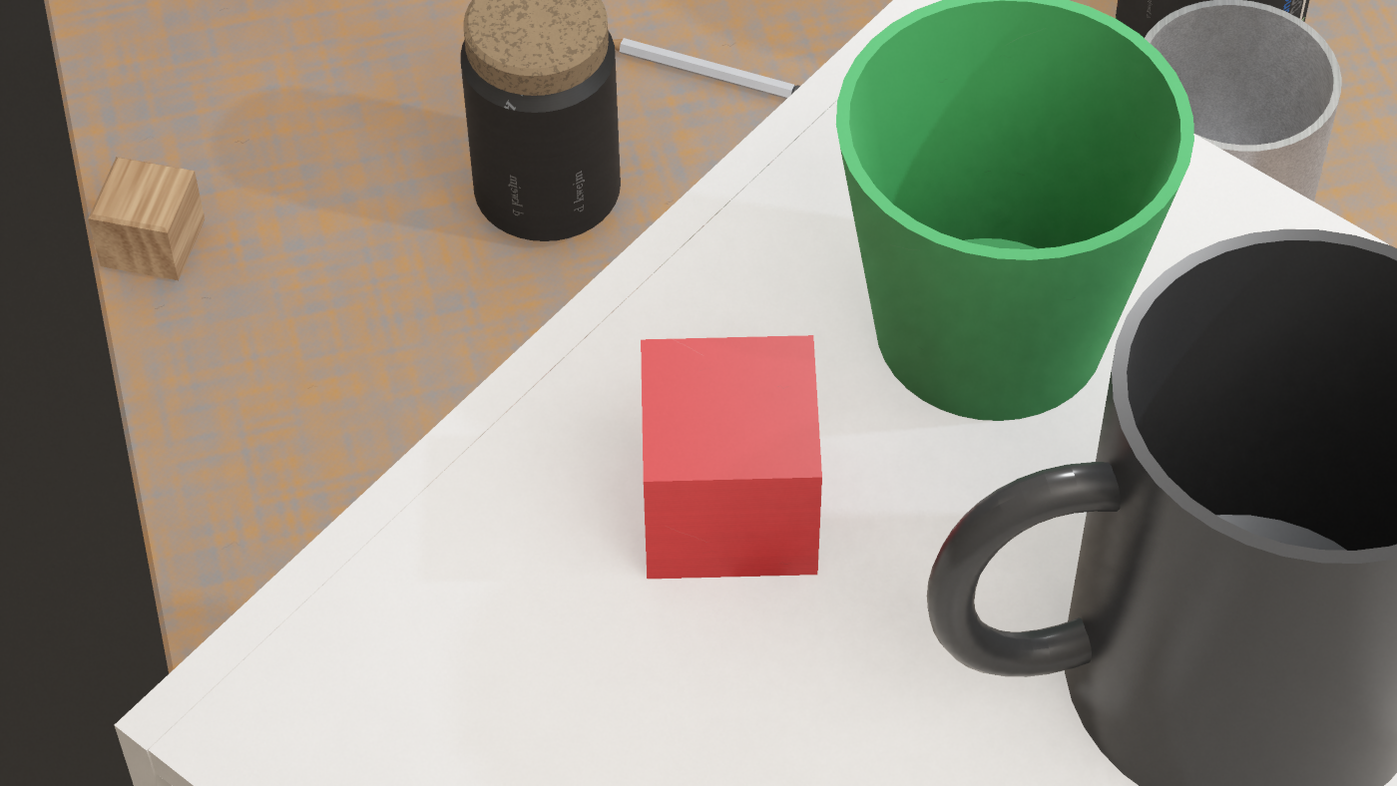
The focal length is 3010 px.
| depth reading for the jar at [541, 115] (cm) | 115.4 |
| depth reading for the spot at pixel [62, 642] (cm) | 208.2 |
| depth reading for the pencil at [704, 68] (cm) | 127.1 |
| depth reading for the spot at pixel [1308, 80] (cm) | 116.0 |
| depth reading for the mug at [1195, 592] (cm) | 59.7 |
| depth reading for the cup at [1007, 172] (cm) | 73.6 |
